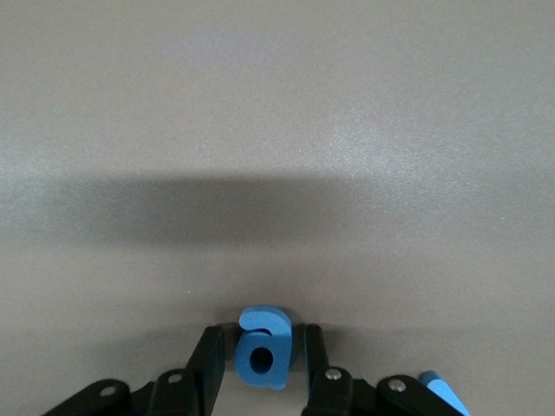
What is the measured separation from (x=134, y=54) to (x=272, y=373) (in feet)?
0.477

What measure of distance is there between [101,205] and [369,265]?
117 mm

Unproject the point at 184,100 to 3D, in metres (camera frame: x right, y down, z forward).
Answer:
(-0.039, -0.045, 0.153)

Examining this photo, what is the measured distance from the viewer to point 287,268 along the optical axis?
15.4 cm

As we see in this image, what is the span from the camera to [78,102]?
15.5cm

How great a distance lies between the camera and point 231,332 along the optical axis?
15.6 cm

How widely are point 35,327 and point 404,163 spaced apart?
176 millimetres

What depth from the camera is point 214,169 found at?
15.4 centimetres

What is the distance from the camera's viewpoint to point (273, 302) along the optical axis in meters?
0.154

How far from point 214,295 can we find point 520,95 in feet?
0.503

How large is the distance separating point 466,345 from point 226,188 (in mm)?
123

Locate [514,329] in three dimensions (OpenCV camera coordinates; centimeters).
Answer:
(10.2, 5.2, 15.0)

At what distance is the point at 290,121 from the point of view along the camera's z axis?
151 mm

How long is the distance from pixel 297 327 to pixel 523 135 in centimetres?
12.5

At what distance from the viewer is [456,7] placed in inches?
5.75

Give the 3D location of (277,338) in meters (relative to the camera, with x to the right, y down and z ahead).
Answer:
(0.000, 0.053, 0.146)

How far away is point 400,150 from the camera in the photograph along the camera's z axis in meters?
0.149

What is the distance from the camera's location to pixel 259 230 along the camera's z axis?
0.154 metres
